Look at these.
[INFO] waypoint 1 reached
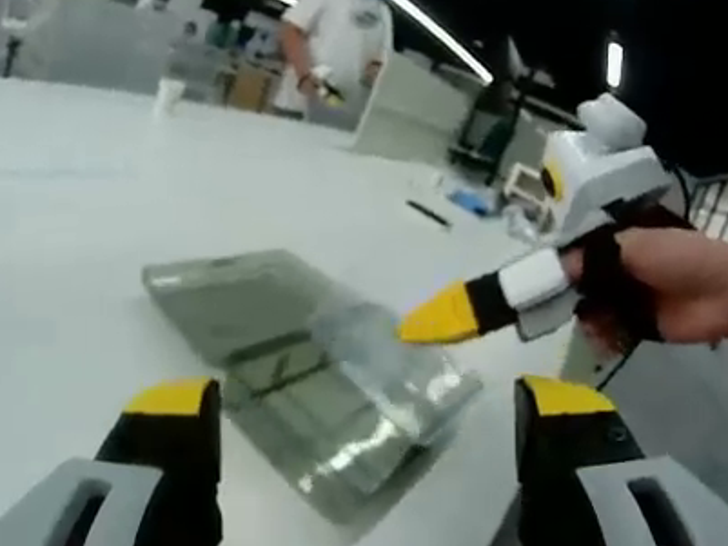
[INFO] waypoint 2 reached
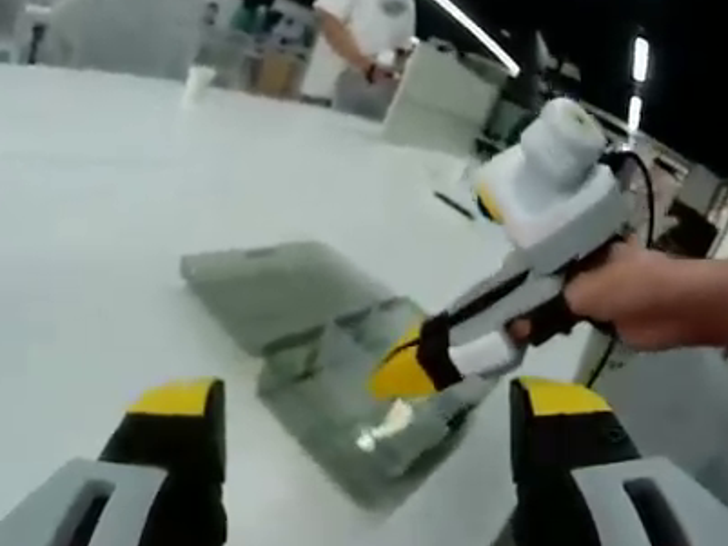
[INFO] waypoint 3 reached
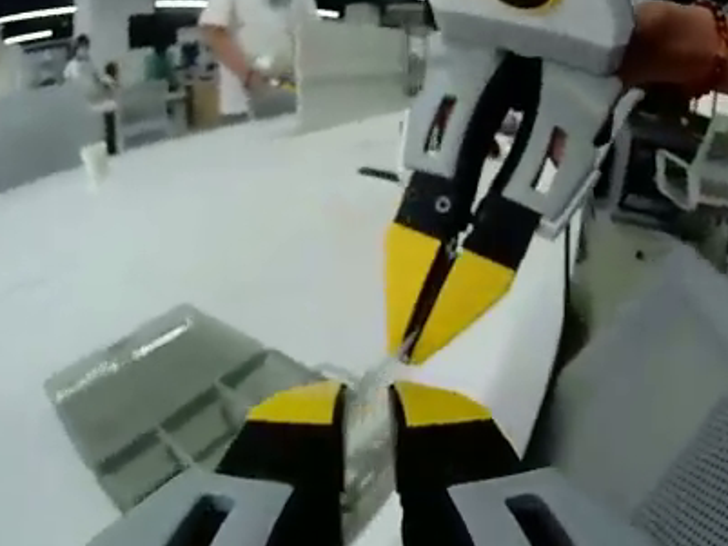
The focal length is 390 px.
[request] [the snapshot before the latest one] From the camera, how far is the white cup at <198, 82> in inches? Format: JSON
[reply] {"estimate_in": 31.3}
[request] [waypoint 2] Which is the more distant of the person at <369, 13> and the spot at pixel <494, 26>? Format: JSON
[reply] {"estimate": "spot at pixel <494, 26>"}
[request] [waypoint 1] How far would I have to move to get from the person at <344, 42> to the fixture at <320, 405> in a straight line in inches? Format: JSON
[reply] {"estimate_in": 65.9}
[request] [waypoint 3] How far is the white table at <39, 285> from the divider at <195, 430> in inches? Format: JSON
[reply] {"estimate_in": 13.9}
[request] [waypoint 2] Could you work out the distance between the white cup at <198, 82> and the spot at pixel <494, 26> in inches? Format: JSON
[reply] {"estimate_in": 207.9}
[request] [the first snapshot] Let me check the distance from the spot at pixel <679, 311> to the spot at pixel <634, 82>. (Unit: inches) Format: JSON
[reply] {"estimate_in": 214.6}
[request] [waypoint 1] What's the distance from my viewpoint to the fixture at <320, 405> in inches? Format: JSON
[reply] {"estimate_in": 10.9}
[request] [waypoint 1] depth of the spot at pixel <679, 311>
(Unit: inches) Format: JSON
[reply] {"estimate_in": 6.4}
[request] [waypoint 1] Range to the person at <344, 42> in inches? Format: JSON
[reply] {"estimate_in": 59.5}
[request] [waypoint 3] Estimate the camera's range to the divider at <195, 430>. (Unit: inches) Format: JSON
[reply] {"estimate_in": 9.2}
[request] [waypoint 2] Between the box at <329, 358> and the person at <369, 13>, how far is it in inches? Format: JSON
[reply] {"estimate_in": 66.3}
